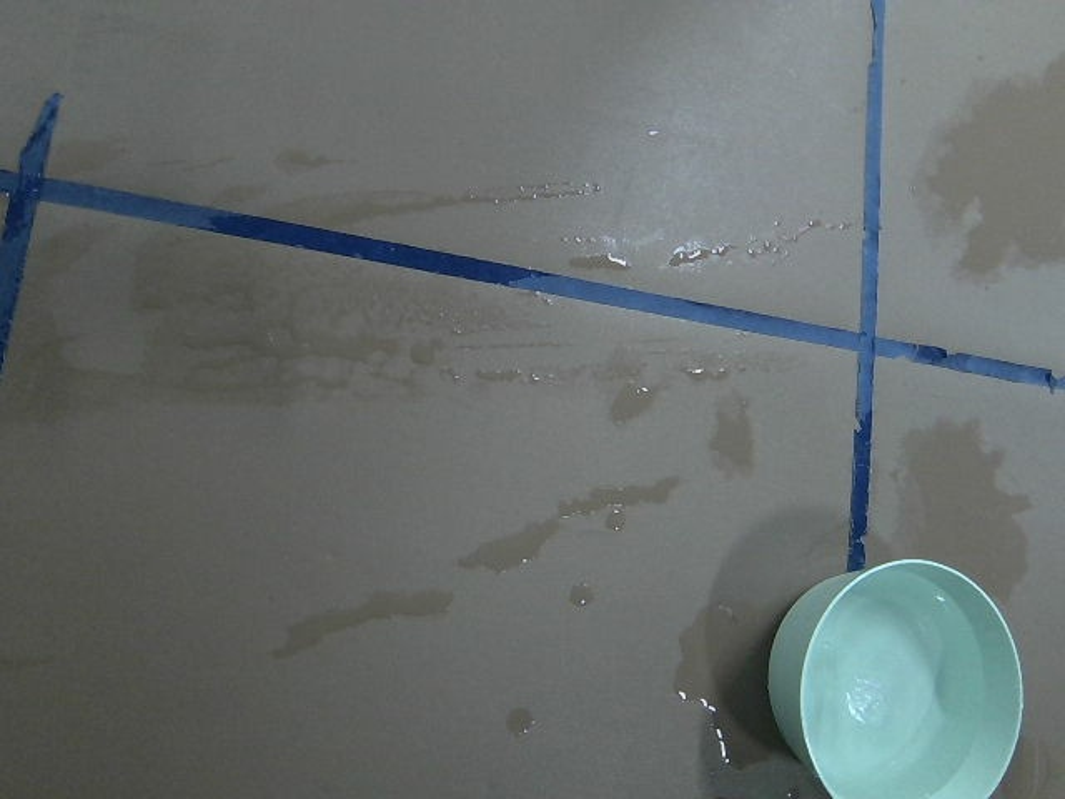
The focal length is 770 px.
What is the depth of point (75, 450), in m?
0.303
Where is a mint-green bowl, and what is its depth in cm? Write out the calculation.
Location: (896, 694)
Opposite edges: (769, 679), (1020, 679)
Apparent size = 1020 − 769 = 251 px
True size ≈ 11.9 cm
Distance = focal length × true size ÷ apparent size = 770 × 11.9 ÷ 251 = 36.5 cm
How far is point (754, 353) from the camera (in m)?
0.390
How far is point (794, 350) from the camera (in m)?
0.397
